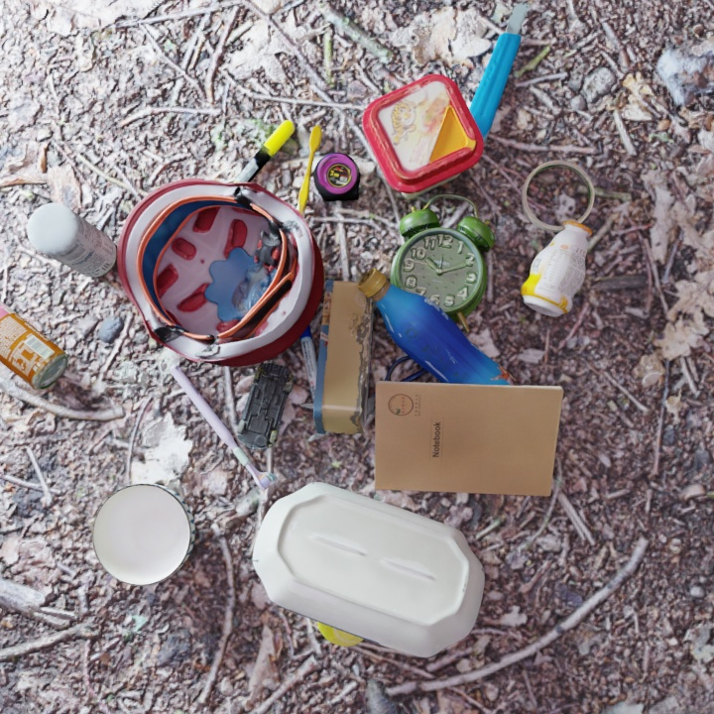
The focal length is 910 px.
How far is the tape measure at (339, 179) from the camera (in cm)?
110.2
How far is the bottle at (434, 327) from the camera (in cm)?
102.5
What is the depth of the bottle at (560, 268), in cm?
106.1
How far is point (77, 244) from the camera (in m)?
1.03
